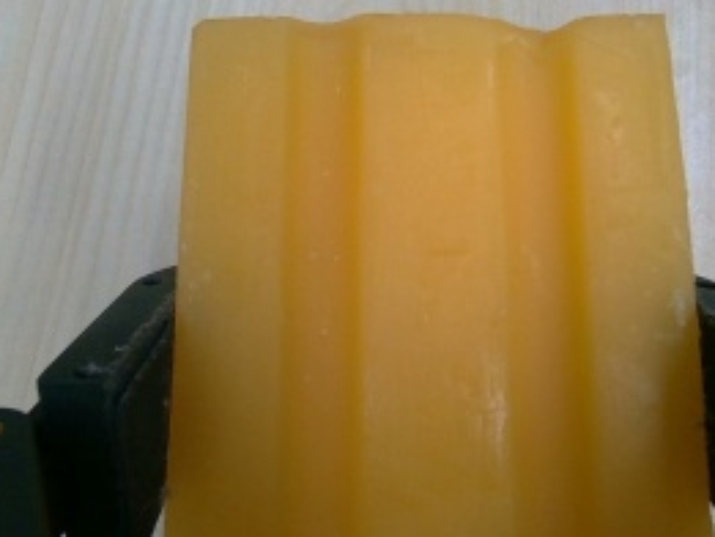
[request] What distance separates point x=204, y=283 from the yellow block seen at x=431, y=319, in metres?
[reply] 0.029
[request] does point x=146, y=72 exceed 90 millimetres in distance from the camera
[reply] Yep
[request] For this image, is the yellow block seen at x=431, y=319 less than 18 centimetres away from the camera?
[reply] Yep
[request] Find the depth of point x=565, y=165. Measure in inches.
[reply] 3.0
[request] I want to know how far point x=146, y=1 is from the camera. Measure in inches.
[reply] 7.2
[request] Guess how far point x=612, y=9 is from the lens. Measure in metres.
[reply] 0.177
